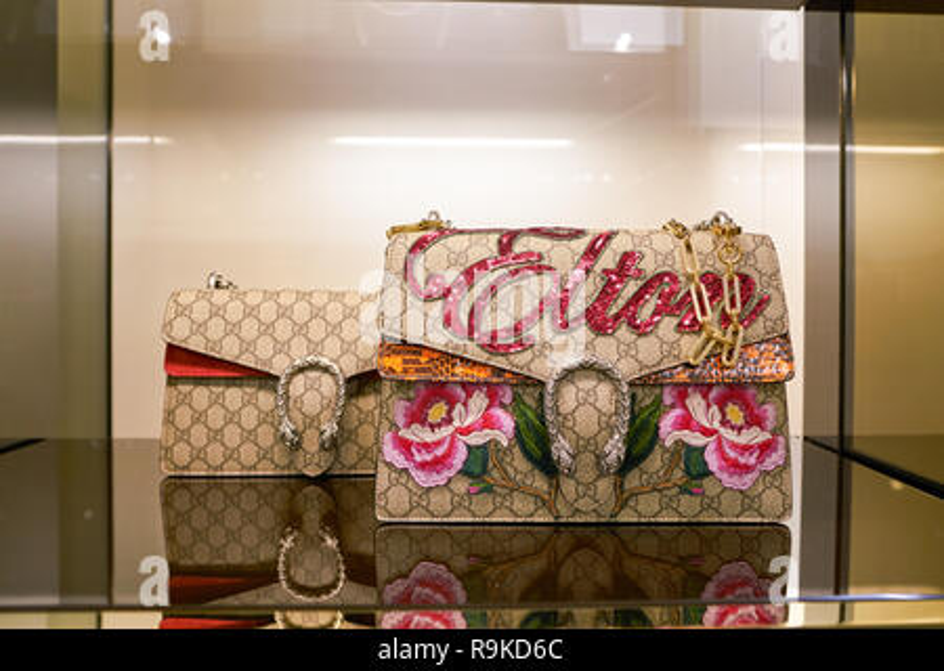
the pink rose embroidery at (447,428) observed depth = 86.3cm
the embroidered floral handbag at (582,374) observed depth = 85.2cm
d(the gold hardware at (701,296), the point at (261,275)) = 47.4cm
